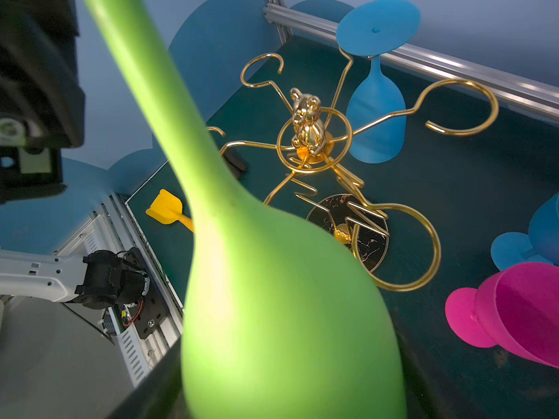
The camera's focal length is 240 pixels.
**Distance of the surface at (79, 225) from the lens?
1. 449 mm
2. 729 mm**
2.

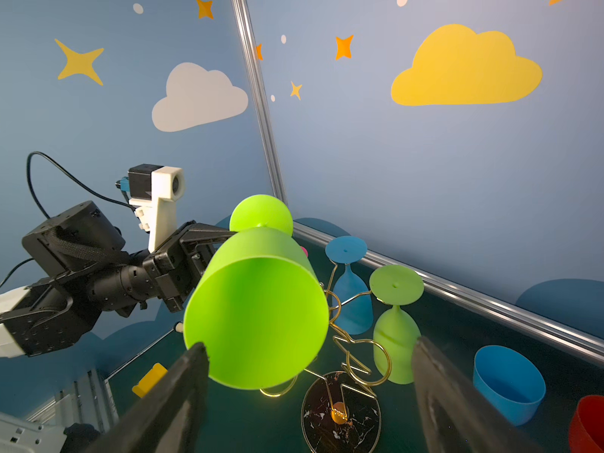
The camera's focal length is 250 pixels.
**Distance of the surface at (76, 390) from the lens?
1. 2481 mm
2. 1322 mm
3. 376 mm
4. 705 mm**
4.

